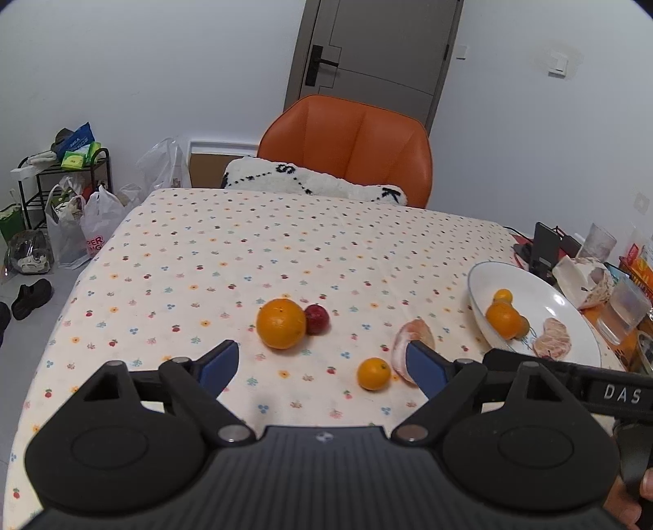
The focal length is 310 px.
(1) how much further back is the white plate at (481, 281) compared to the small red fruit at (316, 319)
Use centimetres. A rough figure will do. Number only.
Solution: 8
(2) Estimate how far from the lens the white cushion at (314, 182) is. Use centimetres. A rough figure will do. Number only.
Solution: 74
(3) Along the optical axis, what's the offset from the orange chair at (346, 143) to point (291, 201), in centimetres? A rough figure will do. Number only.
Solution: -33
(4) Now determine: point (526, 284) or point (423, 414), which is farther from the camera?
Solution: point (526, 284)
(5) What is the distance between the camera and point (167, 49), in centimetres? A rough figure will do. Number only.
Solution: 110
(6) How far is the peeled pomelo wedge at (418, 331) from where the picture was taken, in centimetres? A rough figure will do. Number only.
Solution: 25
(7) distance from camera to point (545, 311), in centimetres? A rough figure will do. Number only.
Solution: 33
